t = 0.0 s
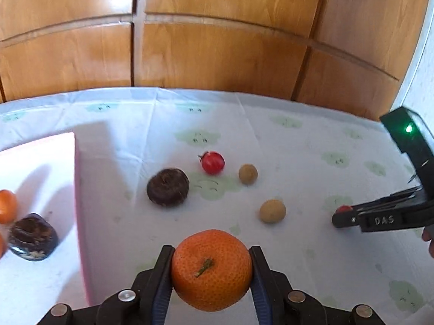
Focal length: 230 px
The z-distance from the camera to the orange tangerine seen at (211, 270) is 9cm.
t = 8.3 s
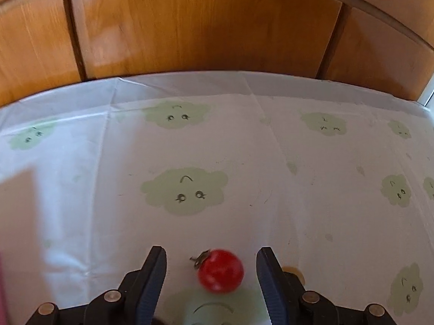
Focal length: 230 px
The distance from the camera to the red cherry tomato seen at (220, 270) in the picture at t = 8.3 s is 13cm.
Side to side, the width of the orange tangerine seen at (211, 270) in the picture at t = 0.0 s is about 4cm.
